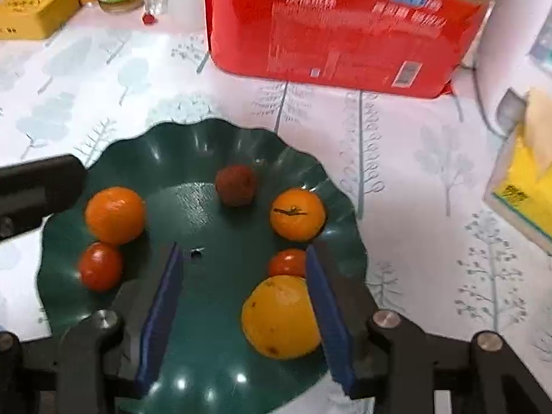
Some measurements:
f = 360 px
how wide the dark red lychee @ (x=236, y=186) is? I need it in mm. The dark red lychee @ (x=236, y=186) is approximately 32 mm in width.
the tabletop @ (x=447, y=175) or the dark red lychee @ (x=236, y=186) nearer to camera Comparing the tabletop @ (x=447, y=175) with the dark red lychee @ (x=236, y=186), the nearer to the camera is the dark red lychee.
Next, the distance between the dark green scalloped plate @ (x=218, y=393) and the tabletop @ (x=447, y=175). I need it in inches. The Euclidean distance from the dark green scalloped plate @ (x=218, y=393) to the tabletop @ (x=447, y=175) measures 11.3 in.
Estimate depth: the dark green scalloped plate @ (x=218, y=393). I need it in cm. Along the camera's viewing axis, the dark green scalloped plate @ (x=218, y=393) is 19.5 cm out.
